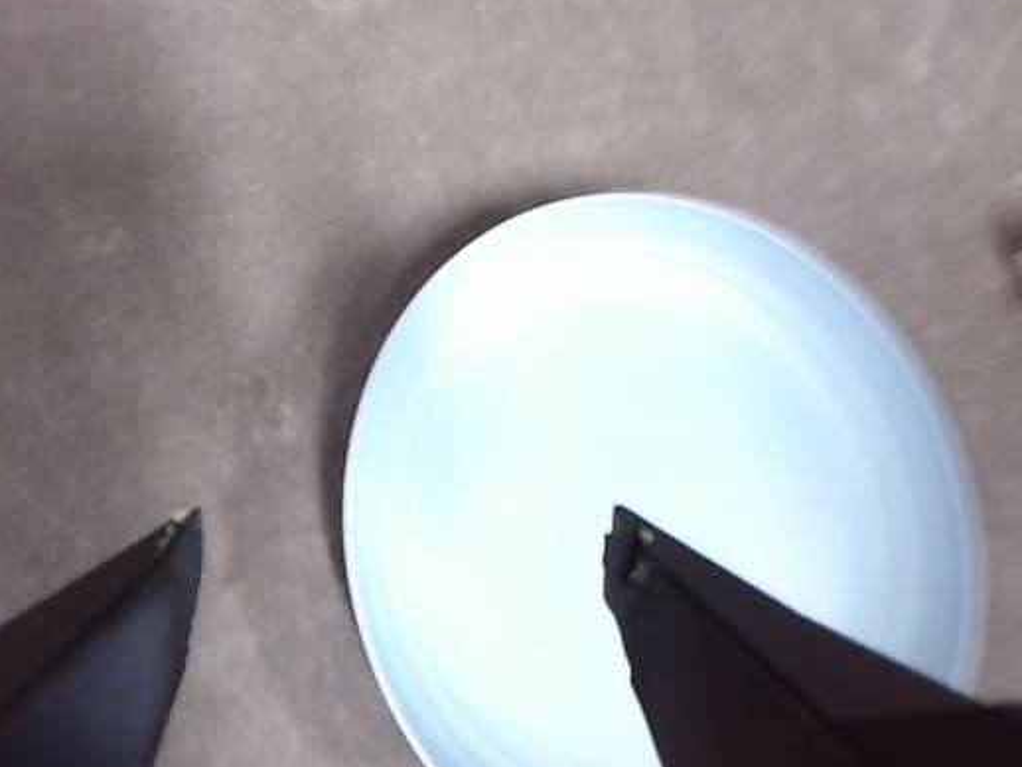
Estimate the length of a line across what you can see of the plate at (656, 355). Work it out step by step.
Physical size ≈ 19.7 cm
Edge pixels: (362, 632), (920, 367)
Size in pixels = √((920 - 362)² + (632 - 367)²) = 618 px
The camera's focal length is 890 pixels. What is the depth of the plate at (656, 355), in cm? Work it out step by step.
Distance = focal length × physical size / size in pixels = 890 × 19.7 / 618 = 28.4 cm
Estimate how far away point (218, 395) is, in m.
0.263
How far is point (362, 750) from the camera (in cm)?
24.9
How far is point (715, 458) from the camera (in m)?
0.290
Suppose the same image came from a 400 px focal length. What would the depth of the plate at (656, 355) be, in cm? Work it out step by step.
Distance = focal length × physical size / size in pixels = 400 × 19.7 / 618 = 12.8 cm
